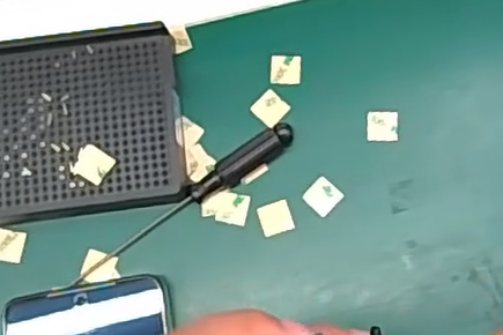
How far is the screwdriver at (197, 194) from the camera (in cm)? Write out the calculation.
Edge pixels: (72, 284), (294, 132)
True span across the view ≈ 13.5 cm
Span in pixels = sqrt((294 - 72)^2 + (284 - 132)^2) = 269 px
Focal length ≈ 720 px
Depth = focal length * true span / span in pixels = 720 * 13.5 / 269 = 36.1 cm
